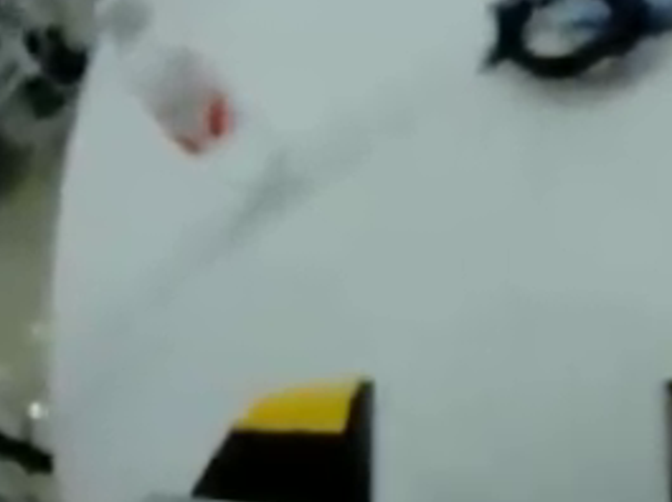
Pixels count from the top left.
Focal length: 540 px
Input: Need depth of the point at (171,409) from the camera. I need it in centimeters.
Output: 33.6 cm
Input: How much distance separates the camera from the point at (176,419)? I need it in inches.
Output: 13.0 in
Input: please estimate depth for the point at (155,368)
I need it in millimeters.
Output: 362 mm
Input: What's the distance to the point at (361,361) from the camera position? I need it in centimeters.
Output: 28.1 cm
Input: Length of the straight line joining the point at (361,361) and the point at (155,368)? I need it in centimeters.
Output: 16.5 cm
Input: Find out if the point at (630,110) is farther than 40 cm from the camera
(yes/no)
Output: no
